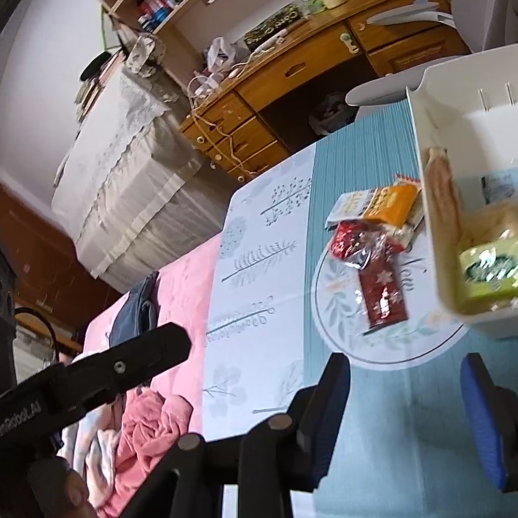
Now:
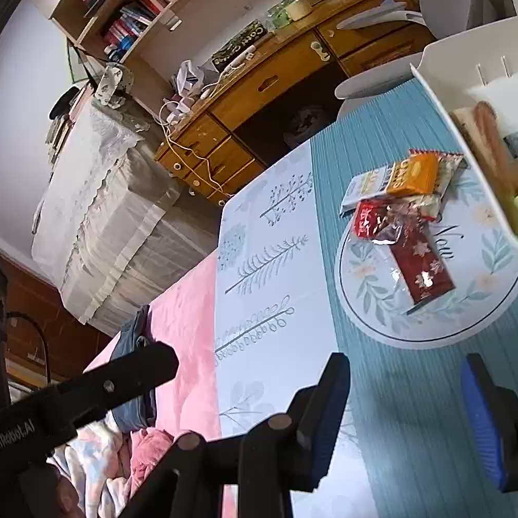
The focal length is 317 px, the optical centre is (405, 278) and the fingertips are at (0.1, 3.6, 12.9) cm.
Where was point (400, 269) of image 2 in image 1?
[362, 293]
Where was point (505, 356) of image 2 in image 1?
[437, 391]
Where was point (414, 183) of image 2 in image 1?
[386, 214]
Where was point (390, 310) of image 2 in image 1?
[350, 328]
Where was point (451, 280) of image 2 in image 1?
[406, 311]
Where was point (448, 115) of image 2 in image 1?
[420, 156]
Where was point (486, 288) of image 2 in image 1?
[434, 325]
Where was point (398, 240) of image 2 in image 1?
[365, 266]
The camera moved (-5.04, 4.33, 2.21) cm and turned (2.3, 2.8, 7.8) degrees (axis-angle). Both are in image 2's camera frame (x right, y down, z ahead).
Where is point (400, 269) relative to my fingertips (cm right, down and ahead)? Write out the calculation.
Match in image 1: (362, 293)
Lens distortion: small
With the camera's turn undone = (362, 293) rotated by (-2.3, -2.8, -7.8) degrees = (349, 313)
Disparity in x = 349 − 400 = -51 px
Pixels from centre = 349 − 405 = -56 px
Depth = (focal length × move right − pixels from centre × move ahead) / disparity = (317 × (-5.04) − (-56) × 2.21) / (-51) = (-1597.68 − (-123.76)) / (-51) = -1473.92 / (-51) = 28.9 cm
Right of the camera = (x − centre x) × depth / focal length = (400 − 405) × 28.9 / 317 = -0.5 cm
Down from the camera = (y − centre y) × depth / focal length = (269 − 278) × 28.9 / 317 = -0.8 cm
From the fingertips = (right, down, depth) − fingertips = (-0.5, -0.8, 28.9) − (0.1, 3.6, 12.9) = (-0.6, -4.4, 16.0) cm
Between the fingers? no
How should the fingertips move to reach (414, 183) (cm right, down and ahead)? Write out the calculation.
Match in image 1: (386, 214)
Lens distortion: small
With the camera's turn undone = (386, 214) rotated by (-2.3, -2.8, -7.8) degrees = (363, 231)
Disparity in x = 363 − 414 = -51 px
Pixels from centre = 363 − 405 = -42 px
Depth = (focal length × move right − pixels from centre × move ahead) / disparity = (317 × (-5.04) − (-42) × 2.21) / (-51) = (-1597.68 − (-92.82)) / (-51) = -1504.86 / (-51) = 29.5 cm
Right of the camera ≈ 0.9 cm
Down from the camera ≈ -9.2 cm
From the fingertips = (right, down, depth) − fingertips = (0.9, -9.2, 29.5) − (0.1, 3.6, 12.9) = (0.8, -12.8, 16.6) cm
Between the fingers? no
